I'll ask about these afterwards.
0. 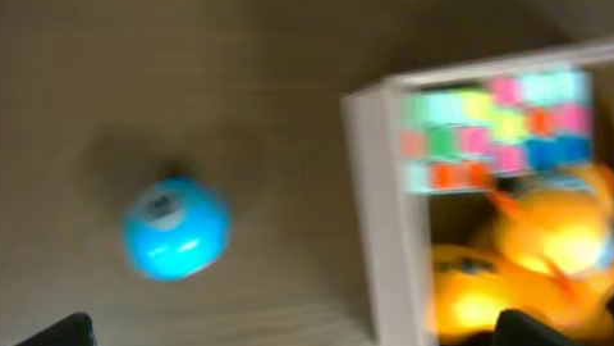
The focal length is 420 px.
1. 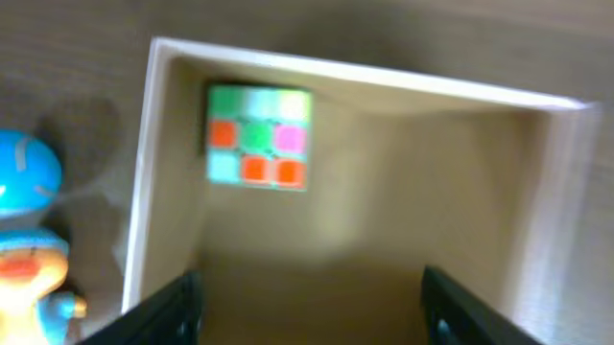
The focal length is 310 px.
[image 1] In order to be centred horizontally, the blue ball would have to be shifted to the right.
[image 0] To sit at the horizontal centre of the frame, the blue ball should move right.
